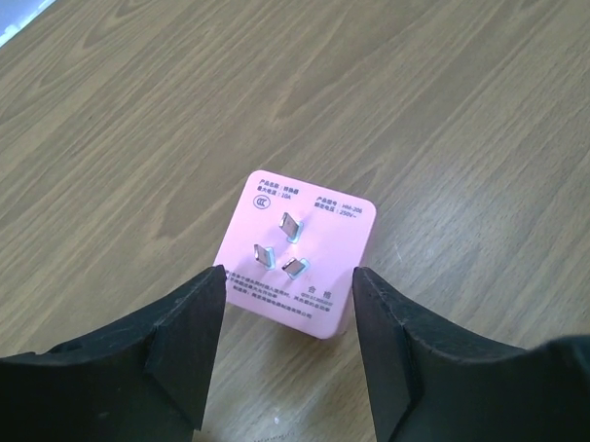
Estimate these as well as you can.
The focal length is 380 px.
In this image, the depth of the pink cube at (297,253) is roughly 15.7 centimeters.
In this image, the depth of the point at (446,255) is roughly 20.4 centimeters.
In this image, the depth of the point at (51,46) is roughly 31.1 centimeters.
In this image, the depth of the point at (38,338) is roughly 23.3 centimeters.
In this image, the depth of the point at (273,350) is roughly 20.5 centimeters.
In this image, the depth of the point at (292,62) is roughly 26.2 centimeters.
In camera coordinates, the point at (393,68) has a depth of 24.6 centimeters.
